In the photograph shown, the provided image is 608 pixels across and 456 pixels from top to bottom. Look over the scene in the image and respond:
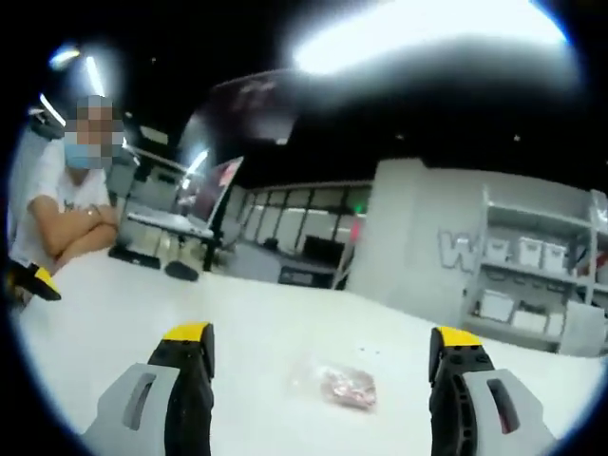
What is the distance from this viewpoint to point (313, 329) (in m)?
0.439

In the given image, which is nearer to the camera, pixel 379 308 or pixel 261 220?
pixel 379 308

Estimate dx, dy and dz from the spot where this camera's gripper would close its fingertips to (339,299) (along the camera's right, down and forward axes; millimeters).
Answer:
(90, 222, 725)

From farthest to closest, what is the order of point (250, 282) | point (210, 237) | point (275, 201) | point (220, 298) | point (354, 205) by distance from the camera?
point (275, 201) → point (354, 205) → point (250, 282) → point (210, 237) → point (220, 298)

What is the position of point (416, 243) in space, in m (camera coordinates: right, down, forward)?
(1.340, 0.095, 2.474)

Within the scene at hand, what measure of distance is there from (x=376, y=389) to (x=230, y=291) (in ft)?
1.454

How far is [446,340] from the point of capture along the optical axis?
0.082 m

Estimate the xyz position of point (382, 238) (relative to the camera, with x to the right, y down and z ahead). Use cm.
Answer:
(90.0, 3.2, 266.3)

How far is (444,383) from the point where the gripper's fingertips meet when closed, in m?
0.084

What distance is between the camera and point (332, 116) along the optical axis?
2.592m

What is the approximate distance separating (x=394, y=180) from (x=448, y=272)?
1538mm

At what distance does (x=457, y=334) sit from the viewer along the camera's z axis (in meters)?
0.085

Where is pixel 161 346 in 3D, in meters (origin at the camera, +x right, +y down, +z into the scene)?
(-0.071, 0.050, 0.061)

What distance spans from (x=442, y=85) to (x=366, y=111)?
1.123 m

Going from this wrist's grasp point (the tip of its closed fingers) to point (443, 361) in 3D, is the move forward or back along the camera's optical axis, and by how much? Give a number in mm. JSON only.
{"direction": "back", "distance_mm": 59}

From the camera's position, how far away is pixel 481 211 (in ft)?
6.517

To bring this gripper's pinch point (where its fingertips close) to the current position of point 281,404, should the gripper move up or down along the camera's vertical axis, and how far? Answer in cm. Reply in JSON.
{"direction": "down", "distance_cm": 13.4}

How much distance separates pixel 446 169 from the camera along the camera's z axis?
2427 mm

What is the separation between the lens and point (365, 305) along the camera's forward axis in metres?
0.861

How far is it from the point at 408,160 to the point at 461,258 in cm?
165.4

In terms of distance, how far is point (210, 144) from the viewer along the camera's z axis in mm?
606

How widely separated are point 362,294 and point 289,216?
2.910 meters

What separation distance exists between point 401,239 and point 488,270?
4.150ft

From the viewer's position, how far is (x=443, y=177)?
8.000 feet

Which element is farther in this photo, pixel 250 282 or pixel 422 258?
pixel 422 258

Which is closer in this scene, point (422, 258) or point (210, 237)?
point (210, 237)

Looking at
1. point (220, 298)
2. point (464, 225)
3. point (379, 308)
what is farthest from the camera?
point (464, 225)
